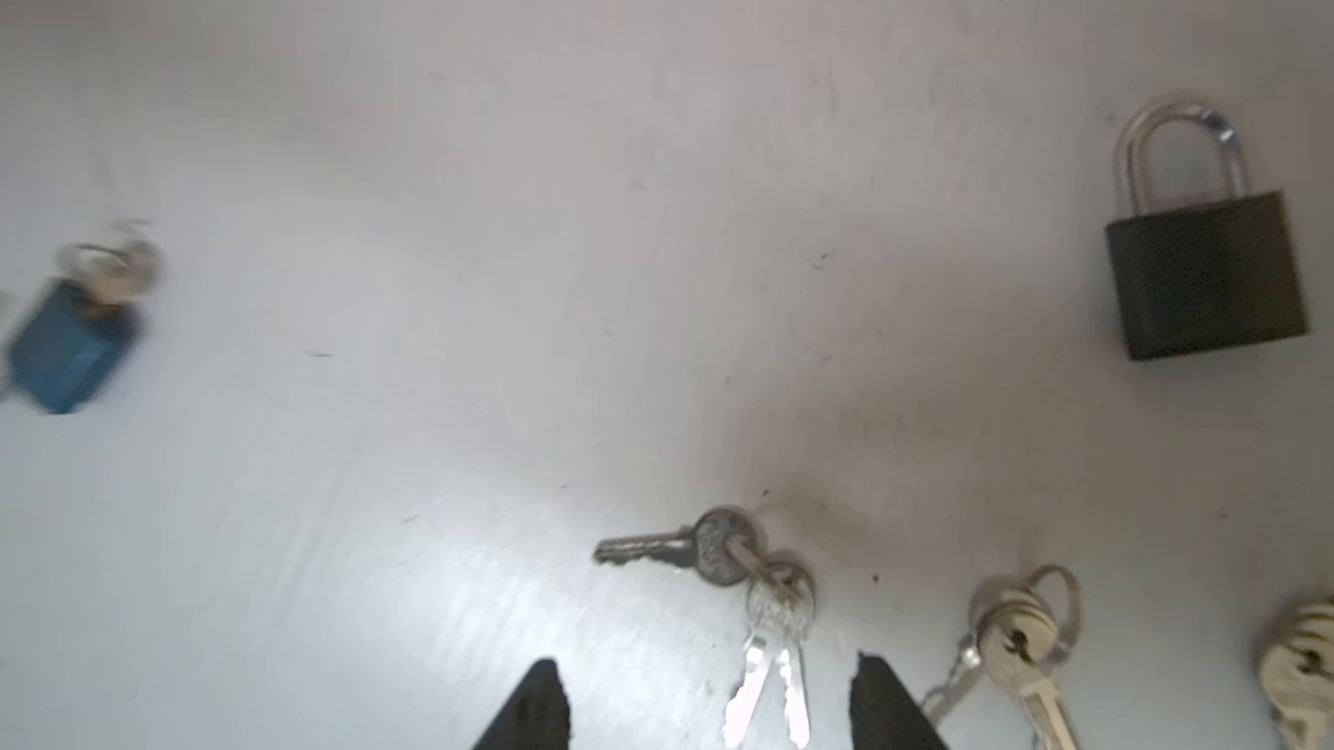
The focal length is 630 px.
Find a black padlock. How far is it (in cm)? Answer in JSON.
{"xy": [1204, 262], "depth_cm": 13.1}
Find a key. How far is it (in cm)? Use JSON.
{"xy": [697, 547], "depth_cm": 15.0}
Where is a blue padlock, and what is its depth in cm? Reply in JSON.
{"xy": [79, 332], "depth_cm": 16.2}
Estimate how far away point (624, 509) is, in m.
0.153
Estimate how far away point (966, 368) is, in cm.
14.5
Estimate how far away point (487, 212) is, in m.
0.161
